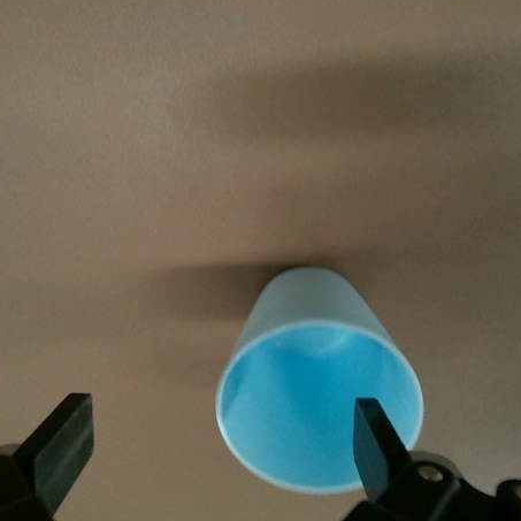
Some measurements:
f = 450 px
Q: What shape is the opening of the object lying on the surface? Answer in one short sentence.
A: The opening is round.
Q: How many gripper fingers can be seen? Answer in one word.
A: Two
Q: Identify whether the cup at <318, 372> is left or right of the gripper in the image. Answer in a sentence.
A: To reach the cup at <318, 372>, the hand has to go right.
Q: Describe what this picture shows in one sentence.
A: A cup with a light blue inside lies on its side on a plain brownish surface, with two black gripper fingers reaching in from the bottom of the view.
